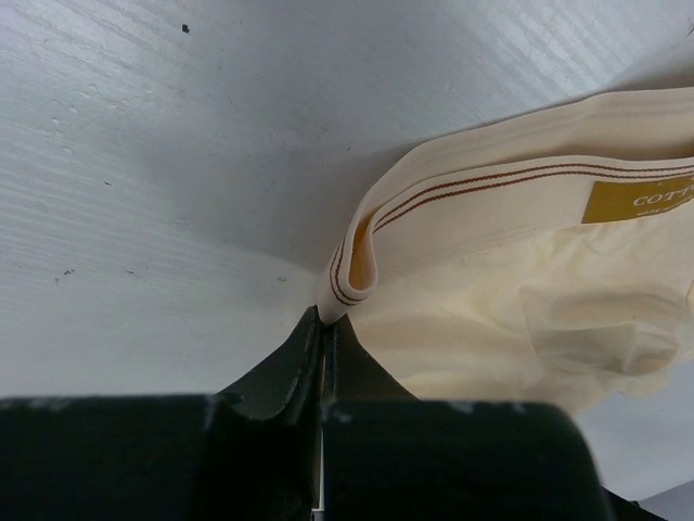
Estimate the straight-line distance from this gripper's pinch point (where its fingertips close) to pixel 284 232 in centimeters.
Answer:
3.2

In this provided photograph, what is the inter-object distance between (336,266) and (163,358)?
0.092m

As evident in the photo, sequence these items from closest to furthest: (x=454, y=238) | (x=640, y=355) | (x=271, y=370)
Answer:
1. (x=271, y=370)
2. (x=454, y=238)
3. (x=640, y=355)

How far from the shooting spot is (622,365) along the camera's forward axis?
230 millimetres

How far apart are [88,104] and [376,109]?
0.075 metres

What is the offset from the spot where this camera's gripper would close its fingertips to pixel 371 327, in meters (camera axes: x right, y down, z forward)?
(0.017, 0.010, 0.039)

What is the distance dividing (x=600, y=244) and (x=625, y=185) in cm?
3.4

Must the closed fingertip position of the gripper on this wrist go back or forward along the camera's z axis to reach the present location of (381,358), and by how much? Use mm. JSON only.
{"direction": "forward", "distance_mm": 55}

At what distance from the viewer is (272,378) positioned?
0.085 meters

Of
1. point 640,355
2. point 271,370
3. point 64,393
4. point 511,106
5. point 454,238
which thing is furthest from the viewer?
point 640,355

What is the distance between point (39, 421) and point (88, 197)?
109mm

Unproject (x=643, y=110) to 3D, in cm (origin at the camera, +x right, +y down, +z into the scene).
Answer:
(9.5, -4.9, 13.4)

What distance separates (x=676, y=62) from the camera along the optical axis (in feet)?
0.420

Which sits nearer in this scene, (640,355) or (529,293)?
(529,293)

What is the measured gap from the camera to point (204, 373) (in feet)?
0.649

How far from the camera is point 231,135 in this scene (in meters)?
0.118

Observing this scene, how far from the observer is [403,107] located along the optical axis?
4.80 inches

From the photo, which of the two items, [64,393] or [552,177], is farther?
[64,393]

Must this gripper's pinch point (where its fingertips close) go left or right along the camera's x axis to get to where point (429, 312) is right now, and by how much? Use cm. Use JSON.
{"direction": "right", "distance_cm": 4.3}

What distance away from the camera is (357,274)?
0.510 feet

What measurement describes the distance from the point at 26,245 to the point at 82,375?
0.074m

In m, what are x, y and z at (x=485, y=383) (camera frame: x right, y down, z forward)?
(0.080, 0.067, 0.242)

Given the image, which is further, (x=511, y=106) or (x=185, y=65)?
(x=511, y=106)

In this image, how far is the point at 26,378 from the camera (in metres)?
0.176

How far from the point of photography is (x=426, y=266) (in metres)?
0.167

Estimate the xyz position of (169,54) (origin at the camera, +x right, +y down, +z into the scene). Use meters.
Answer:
(-0.042, -0.050, 0.101)

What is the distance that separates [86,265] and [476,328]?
0.164 meters
